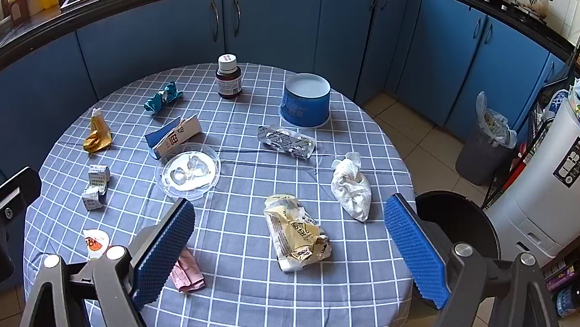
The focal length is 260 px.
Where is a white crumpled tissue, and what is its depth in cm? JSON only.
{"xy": [350, 185], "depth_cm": 29.3}
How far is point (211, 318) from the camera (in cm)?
18.9
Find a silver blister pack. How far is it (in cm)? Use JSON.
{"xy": [287, 141], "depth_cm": 33.8}
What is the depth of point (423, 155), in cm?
122.3
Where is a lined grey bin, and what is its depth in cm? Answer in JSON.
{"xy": [485, 144], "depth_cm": 94.4}
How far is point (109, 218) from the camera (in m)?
0.25
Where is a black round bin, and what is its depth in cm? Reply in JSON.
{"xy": [457, 228], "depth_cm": 40.3}
